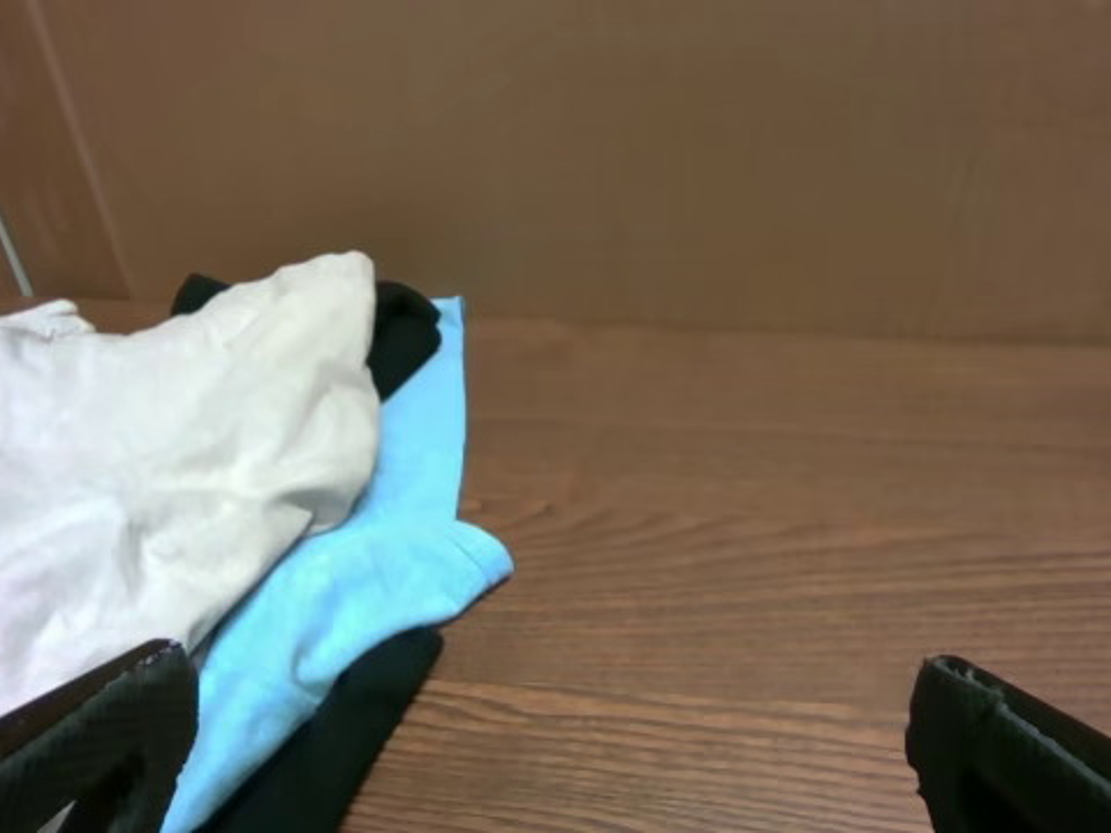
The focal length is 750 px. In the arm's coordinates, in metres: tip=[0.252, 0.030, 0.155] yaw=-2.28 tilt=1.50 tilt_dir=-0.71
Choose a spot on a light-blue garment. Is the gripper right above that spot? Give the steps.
Light-blue garment: at (359, 577)
Going straight down, the gripper lands: below the picture
Offset right in the picture ≈ -0.081 m
Offset up in the picture ≈ 0.176 m
Picture right, in the arm's axes = (cos(yaw), sin(yaw)) = (cos(-2.28), sin(-2.28)) = (-0.651, -0.759)
Picture up, in the arm's axes = (-sin(yaw), cos(yaw)) = (0.759, -0.651)
Move = offset right × picture right + offset up × picture up = -0.081 × (-0.651, -0.759) + 0.176 × (0.759, -0.651) = (0.186, -0.053) m
Target = tip + move = (0.252, 0.030) + (0.186, -0.053) = (0.438, -0.023) m
Distance to move = √(0.186² + (-0.053)²) = 0.193 m
Lined up (within 0.02 m)? 0.193 ≥ 0.02, so no
